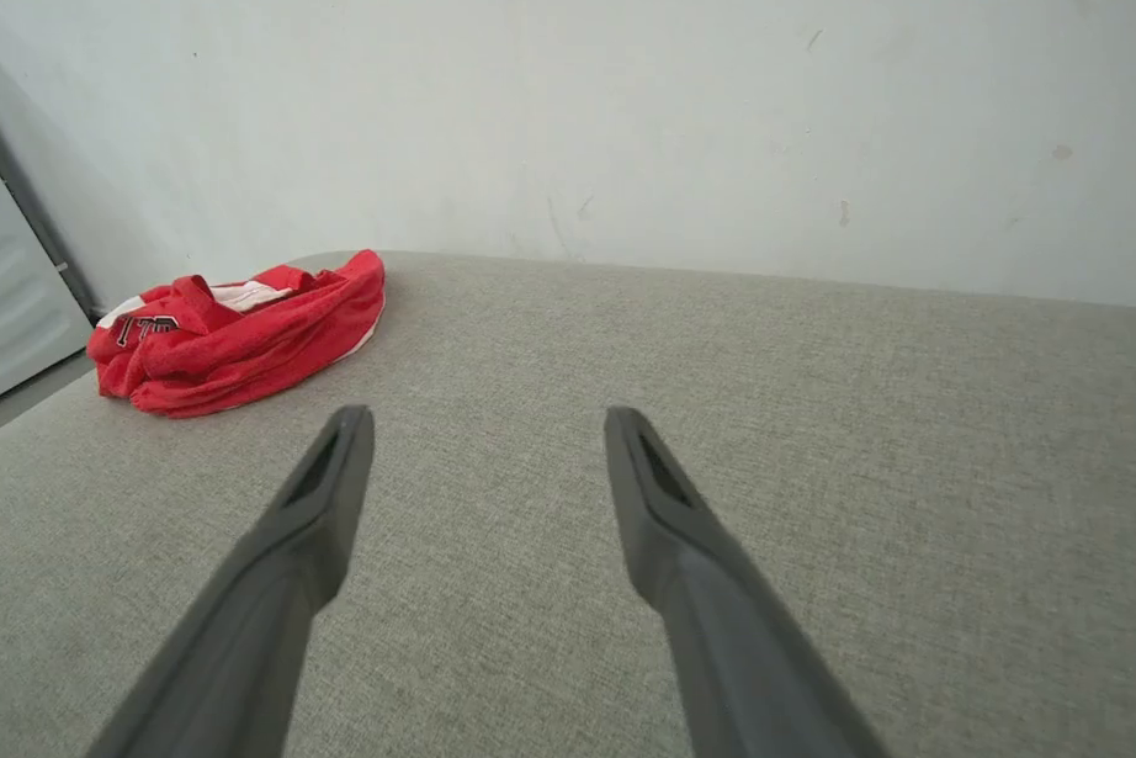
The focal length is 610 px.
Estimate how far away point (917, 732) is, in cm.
14.8
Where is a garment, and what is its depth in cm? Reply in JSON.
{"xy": [202, 346], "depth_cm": 34.0}
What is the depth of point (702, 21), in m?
0.45
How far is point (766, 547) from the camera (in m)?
0.20
